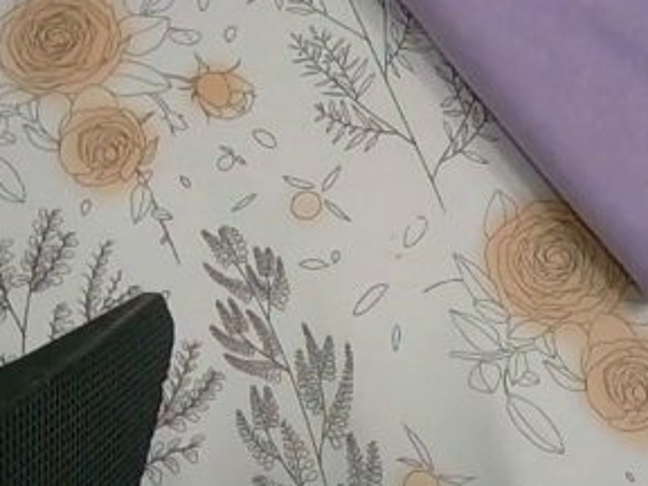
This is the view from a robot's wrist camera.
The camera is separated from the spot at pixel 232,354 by 25.4 centimeters.
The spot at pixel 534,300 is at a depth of 25.5 centimeters.
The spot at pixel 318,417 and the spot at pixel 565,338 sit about 7.4 centimeters from each other.
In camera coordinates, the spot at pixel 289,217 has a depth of 26.6 centimeters.
